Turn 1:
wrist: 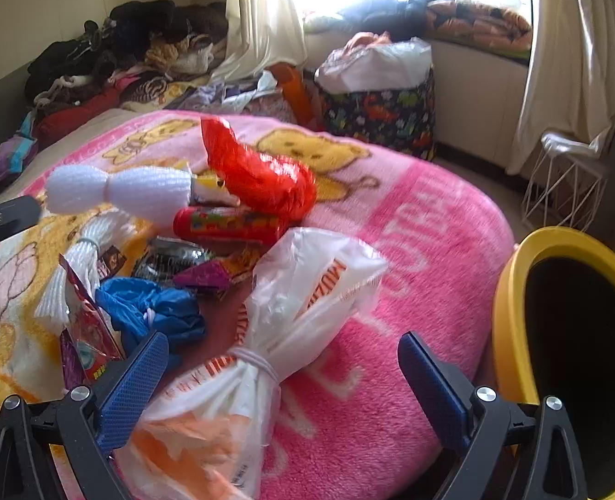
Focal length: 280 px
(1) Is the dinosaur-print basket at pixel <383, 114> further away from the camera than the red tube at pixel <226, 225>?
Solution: Yes.
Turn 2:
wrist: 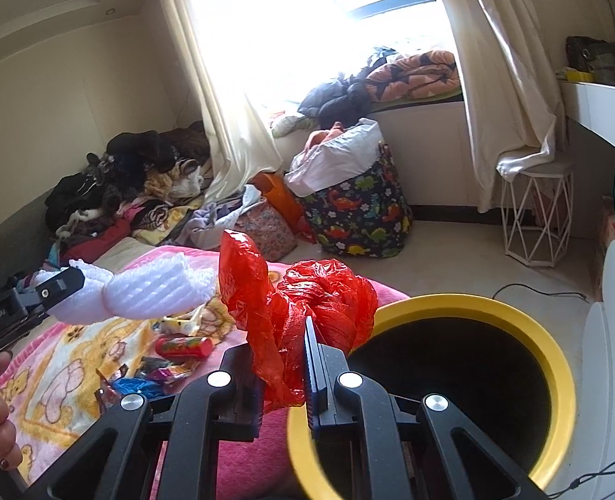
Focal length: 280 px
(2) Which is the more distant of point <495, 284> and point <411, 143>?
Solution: Point <411, 143>.
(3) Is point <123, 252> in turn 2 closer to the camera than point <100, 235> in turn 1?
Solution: No.
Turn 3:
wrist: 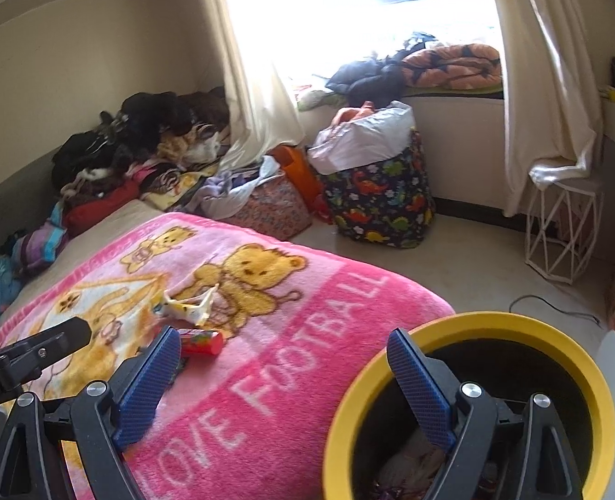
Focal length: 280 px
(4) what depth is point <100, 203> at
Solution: 1.305 meters.
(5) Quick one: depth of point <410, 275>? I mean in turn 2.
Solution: 1.194 meters.
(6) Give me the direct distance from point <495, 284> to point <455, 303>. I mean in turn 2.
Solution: 0.878 meters.
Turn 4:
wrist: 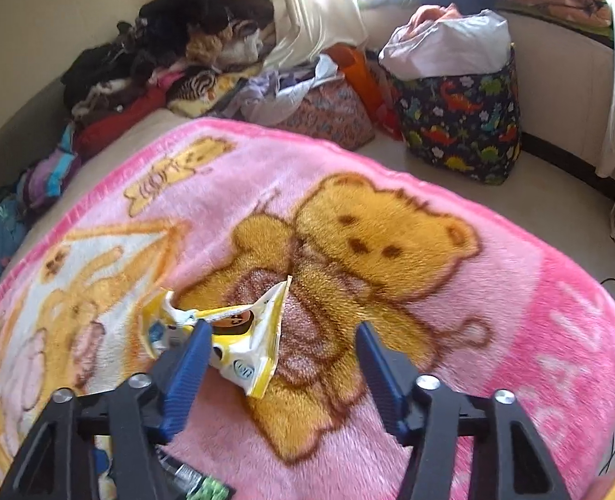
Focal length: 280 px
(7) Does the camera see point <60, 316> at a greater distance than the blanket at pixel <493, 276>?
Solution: Yes.
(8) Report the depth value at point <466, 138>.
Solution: 0.810 meters.
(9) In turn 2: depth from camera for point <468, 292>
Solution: 0.979 meters.
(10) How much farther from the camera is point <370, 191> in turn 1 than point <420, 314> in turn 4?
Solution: 0.121 meters.
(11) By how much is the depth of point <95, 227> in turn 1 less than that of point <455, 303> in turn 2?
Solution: 0.110 meters.
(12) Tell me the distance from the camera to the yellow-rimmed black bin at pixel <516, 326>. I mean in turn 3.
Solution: 0.224 meters.
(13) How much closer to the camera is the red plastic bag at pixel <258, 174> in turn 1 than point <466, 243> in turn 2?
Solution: 1.069 meters.
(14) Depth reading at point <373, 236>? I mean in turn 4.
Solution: 0.205 meters.
